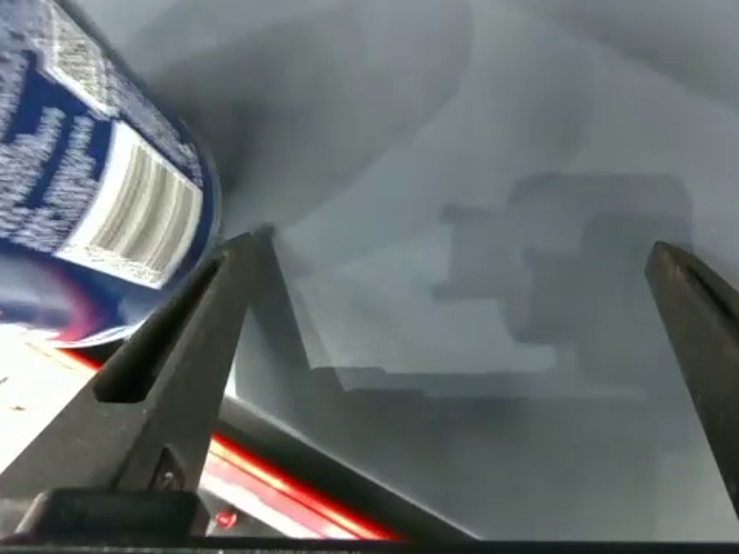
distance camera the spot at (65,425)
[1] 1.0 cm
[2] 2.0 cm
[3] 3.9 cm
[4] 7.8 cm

4

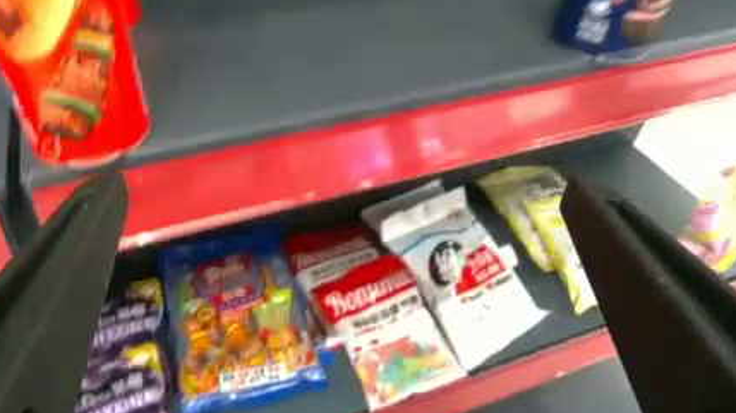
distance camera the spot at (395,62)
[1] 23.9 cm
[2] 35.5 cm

2

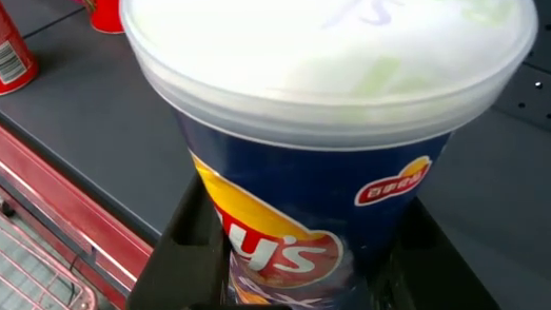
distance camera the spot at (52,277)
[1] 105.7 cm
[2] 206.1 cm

1

